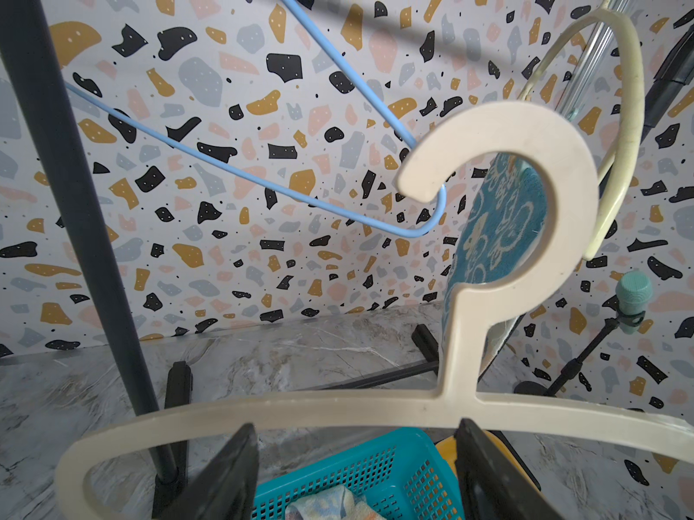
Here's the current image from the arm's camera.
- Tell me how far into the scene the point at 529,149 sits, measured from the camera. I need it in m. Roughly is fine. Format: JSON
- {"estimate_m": 0.10}
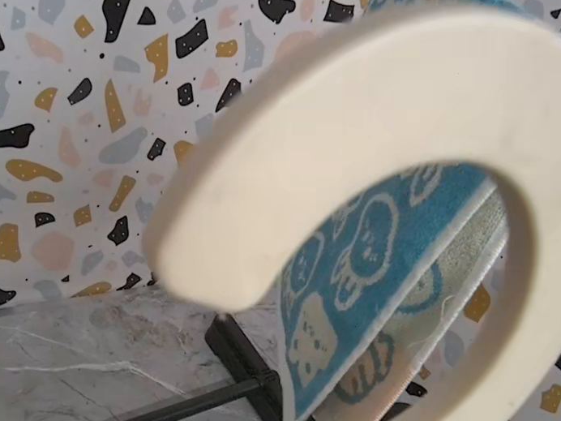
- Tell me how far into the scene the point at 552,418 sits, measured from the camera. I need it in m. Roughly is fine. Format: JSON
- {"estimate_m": 0.74}
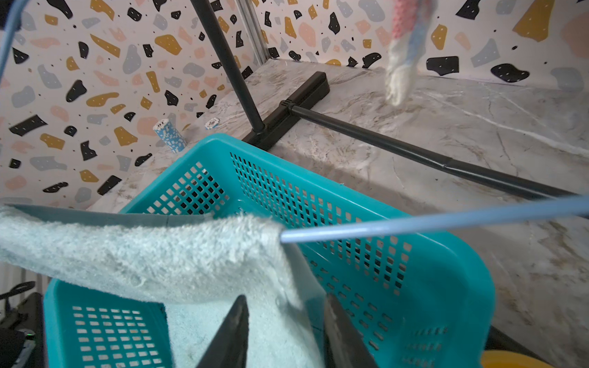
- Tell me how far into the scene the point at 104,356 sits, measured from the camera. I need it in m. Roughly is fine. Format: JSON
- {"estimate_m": 0.22}
